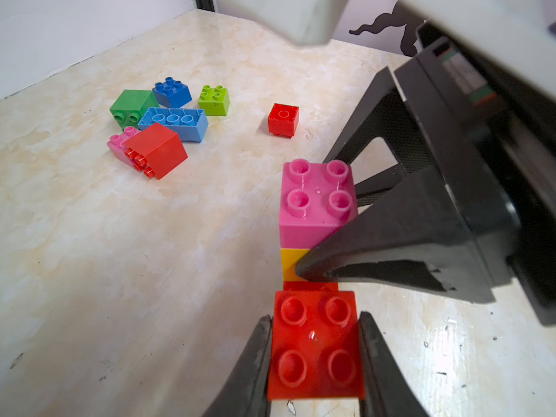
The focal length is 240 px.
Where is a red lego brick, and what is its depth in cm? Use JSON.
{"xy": [316, 365], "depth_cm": 8.0}
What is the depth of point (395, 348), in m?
0.170
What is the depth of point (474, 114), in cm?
6.7
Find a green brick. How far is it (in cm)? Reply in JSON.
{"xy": [133, 103], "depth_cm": 26.8}
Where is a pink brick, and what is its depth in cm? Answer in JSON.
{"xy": [318, 203], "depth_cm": 9.8}
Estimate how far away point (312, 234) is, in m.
0.095
